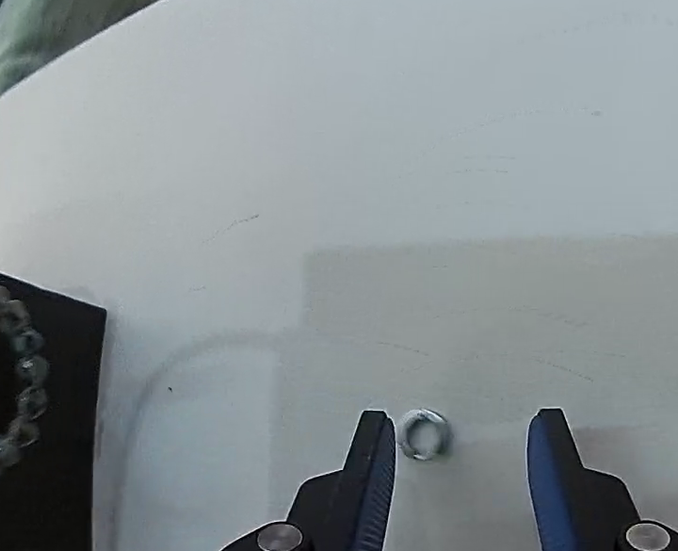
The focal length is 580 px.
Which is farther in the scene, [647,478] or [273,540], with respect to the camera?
[647,478]

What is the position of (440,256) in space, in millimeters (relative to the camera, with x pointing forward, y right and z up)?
(152, 27, 5)

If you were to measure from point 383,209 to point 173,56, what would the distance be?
0.436ft

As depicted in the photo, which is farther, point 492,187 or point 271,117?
point 271,117

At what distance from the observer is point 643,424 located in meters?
0.116

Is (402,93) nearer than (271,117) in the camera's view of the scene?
Yes

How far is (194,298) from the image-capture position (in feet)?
0.617

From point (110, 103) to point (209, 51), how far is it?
0.058 m

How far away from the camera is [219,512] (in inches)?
6.42

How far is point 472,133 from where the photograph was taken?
15.7 cm

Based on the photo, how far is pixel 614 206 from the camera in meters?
0.132

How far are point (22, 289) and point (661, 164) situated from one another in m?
0.195

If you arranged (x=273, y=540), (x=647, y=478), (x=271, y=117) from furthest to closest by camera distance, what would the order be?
(x=271, y=117), (x=647, y=478), (x=273, y=540)

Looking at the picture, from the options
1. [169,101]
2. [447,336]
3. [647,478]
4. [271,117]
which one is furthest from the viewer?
[169,101]

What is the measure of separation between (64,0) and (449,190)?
427mm

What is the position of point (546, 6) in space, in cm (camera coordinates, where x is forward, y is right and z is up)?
(15.7, 6.1, 8.4)

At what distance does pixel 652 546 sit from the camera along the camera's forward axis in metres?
0.068

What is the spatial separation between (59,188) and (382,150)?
0.529ft

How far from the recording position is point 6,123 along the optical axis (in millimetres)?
295

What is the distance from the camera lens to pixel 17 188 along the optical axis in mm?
265

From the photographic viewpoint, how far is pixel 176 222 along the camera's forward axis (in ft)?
0.661

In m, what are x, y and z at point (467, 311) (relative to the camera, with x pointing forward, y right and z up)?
(0.144, 0.032, -0.009)

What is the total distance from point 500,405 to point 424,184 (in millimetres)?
64
